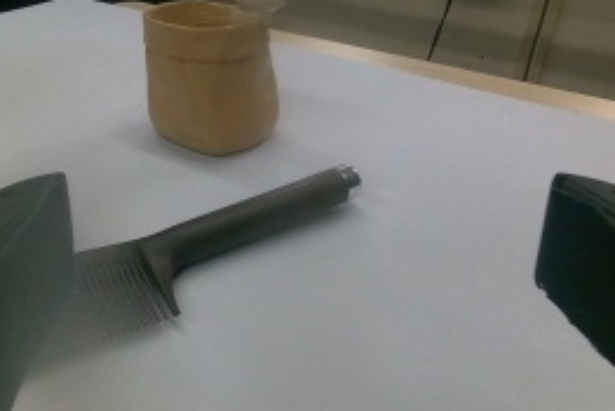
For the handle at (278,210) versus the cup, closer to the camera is the handle.
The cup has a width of 7.5 cm.
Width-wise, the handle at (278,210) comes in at 1.7 cm.
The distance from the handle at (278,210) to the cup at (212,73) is 9.1 cm.
